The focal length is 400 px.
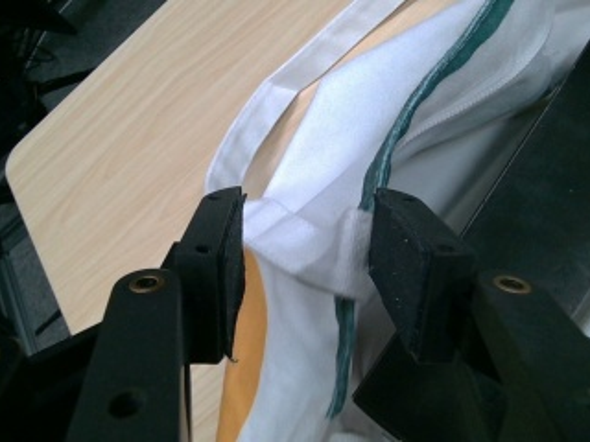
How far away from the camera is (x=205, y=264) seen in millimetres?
80

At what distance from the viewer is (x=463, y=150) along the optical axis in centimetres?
23.1

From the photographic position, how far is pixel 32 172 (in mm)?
348

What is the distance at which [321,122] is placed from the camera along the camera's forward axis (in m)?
0.205

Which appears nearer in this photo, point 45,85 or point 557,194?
point 557,194

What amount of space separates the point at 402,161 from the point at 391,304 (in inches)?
6.09

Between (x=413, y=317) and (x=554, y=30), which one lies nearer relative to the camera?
(x=413, y=317)

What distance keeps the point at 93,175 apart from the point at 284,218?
8.80 inches

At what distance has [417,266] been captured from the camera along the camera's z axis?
0.085 metres

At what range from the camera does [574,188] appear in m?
0.159

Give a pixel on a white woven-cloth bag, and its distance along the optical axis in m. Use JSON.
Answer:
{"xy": [325, 197], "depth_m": 0.191}

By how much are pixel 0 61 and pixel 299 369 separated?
1.717 m

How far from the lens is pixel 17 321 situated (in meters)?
1.077

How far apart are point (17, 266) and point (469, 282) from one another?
138.4 centimetres

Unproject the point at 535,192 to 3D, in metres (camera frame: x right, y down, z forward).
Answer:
(0.096, -0.011, 0.163)

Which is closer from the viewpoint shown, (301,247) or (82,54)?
(301,247)

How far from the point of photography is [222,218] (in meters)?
0.097

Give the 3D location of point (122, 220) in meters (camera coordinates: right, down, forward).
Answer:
(-0.131, -0.001, 0.299)
